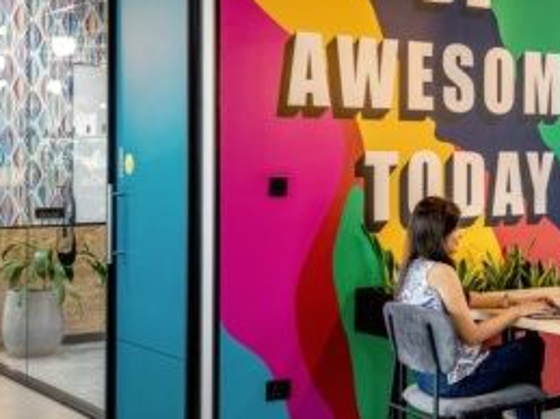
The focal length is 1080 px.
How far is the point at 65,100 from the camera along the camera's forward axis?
23.2 ft

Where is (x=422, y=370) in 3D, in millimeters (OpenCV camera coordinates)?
(597, 673, 4506)

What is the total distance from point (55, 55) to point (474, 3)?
2.89 m

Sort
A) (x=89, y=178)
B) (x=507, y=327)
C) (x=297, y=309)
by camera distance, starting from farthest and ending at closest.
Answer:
(x=89, y=178) > (x=297, y=309) > (x=507, y=327)

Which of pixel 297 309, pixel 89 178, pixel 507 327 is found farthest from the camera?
pixel 89 178

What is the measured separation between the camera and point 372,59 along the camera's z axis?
18.4 ft

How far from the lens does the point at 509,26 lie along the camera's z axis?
241 inches

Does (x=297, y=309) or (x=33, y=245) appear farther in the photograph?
(x=33, y=245)

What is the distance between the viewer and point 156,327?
5730mm

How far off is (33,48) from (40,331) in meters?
1.92

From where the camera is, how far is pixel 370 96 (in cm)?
561

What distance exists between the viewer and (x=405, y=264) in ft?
15.5

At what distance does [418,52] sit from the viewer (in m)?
5.78

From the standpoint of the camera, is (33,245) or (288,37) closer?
(288,37)

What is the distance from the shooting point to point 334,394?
5.55 m

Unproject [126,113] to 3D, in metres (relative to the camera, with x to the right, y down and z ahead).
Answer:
(-0.82, -0.52, 5.99)

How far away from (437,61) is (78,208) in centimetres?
252

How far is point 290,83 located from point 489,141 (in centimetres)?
138

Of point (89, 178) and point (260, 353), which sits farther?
point (89, 178)

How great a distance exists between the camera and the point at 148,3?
5.77 m

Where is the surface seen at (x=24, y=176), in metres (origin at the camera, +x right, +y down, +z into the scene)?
(-1.72, -0.24, 7.72)

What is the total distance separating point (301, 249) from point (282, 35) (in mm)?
1062

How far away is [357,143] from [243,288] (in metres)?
0.97
